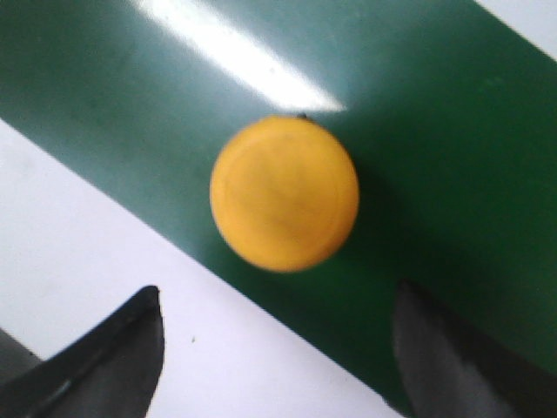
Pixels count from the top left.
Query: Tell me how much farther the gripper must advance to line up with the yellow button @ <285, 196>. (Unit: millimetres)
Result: 16
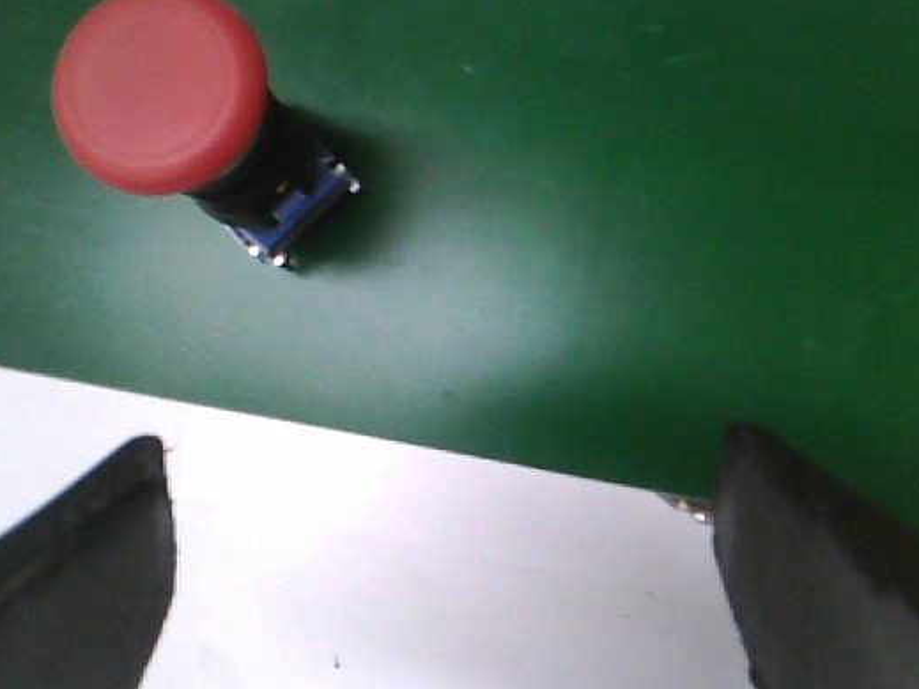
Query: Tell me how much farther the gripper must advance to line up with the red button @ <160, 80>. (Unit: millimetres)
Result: 41
